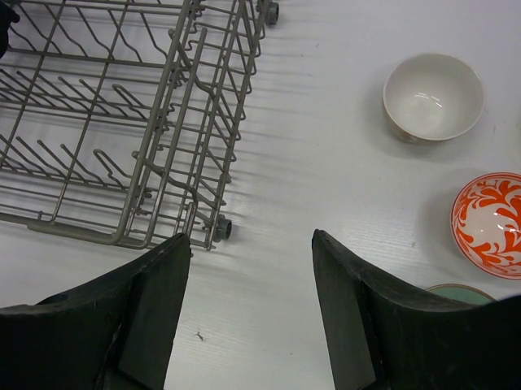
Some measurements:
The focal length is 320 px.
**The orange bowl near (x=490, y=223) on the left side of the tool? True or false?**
false

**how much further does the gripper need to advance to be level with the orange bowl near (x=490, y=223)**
Roughly 13.6 cm ahead of the tips.

